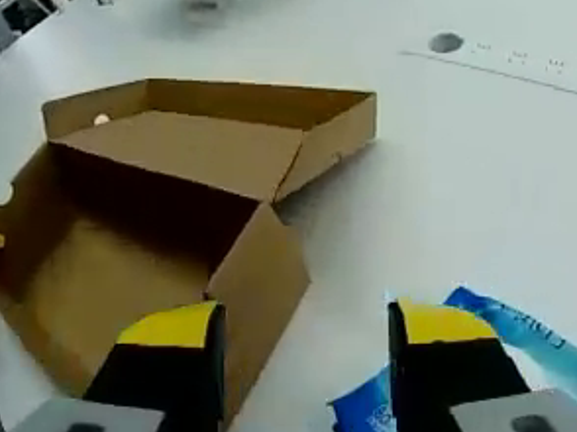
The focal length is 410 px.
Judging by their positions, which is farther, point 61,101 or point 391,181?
point 61,101

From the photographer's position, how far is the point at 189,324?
3.99 inches

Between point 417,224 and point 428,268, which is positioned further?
point 417,224

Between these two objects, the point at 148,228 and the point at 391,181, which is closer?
the point at 391,181

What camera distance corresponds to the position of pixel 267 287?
245mm

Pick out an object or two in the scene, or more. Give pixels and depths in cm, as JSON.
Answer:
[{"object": "counter", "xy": [558, 152], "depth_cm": 27.4}, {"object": "box", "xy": [165, 230], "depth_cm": 35.5}]

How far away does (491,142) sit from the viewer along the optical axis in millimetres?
306

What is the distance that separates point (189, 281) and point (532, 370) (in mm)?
245

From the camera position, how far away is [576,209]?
0.798 feet

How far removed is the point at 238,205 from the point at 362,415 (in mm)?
140

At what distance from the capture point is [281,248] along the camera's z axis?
24.7cm

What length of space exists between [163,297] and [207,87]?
0.715ft

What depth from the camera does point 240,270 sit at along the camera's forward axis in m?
0.218

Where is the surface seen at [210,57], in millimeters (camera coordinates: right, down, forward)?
(-114, -224, 557)

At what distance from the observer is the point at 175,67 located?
0.577 metres

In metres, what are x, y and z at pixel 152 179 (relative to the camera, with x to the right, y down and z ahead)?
(-0.101, -0.024, 0.295)

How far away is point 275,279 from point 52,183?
27.7 cm

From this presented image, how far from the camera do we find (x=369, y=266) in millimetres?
282
